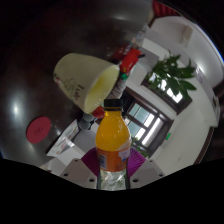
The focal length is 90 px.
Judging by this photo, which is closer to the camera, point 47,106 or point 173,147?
point 47,106

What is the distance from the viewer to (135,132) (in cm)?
344.9

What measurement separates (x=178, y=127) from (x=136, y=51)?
3573 millimetres

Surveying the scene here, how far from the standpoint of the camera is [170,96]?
2.790 m

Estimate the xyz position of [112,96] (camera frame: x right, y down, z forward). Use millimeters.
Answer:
(0, -84, 484)

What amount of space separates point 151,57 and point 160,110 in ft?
9.758

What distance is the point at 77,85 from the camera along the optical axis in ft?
0.335

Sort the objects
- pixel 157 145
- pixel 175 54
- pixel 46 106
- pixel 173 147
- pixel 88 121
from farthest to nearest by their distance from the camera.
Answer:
pixel 157 145 → pixel 173 147 → pixel 175 54 → pixel 88 121 → pixel 46 106

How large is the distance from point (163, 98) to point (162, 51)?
2.311 meters

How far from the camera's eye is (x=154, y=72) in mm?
528

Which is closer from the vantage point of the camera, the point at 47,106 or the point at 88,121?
the point at 47,106

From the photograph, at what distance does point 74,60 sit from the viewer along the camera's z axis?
107 millimetres

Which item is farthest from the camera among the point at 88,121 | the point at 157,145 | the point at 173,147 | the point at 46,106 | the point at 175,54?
the point at 157,145

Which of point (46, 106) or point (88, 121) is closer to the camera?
point (46, 106)

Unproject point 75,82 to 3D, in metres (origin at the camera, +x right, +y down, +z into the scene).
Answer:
(-0.048, -0.038, 0.102)

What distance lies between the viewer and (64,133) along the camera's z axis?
1.014ft

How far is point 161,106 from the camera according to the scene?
2962mm

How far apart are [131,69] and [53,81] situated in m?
0.447

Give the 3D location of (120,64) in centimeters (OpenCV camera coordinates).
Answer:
(3.9, -23.2, 38.7)

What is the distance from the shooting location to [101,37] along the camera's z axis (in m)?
0.149

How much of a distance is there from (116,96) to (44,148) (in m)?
0.432

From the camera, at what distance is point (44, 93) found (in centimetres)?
12.1

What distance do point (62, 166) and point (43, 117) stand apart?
1.092m
